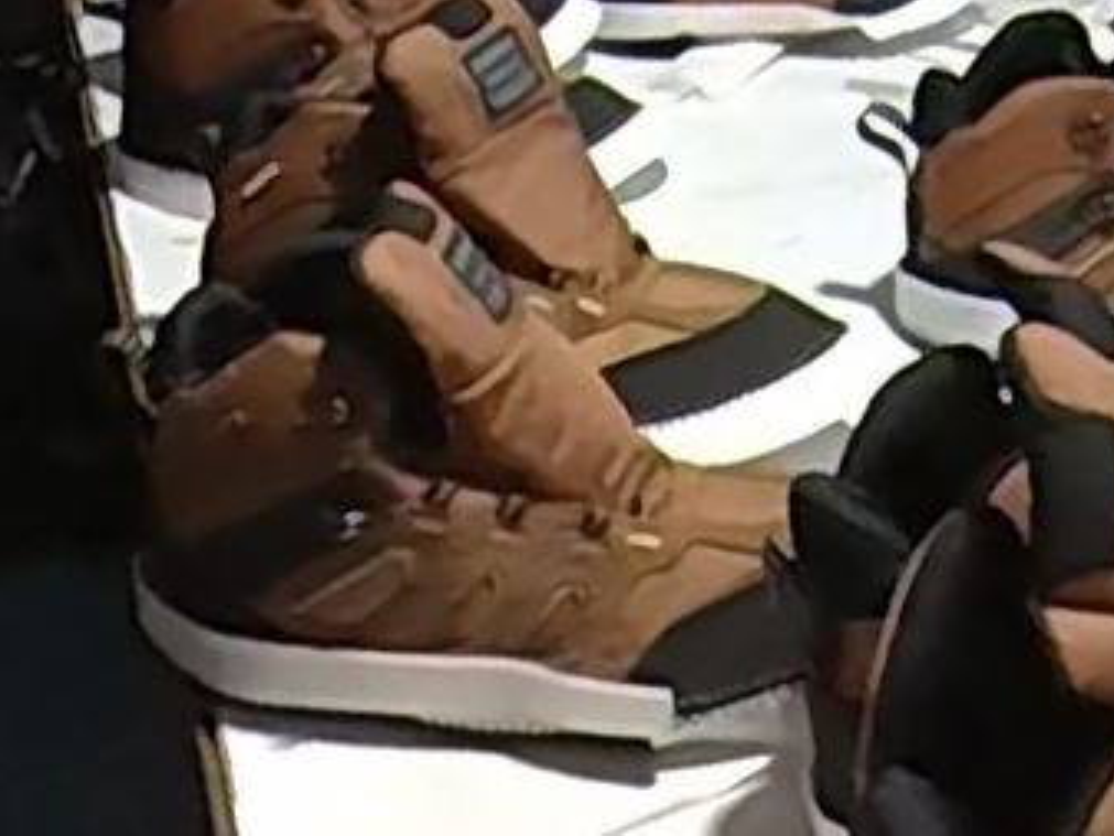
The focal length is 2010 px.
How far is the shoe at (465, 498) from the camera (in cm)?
66.1
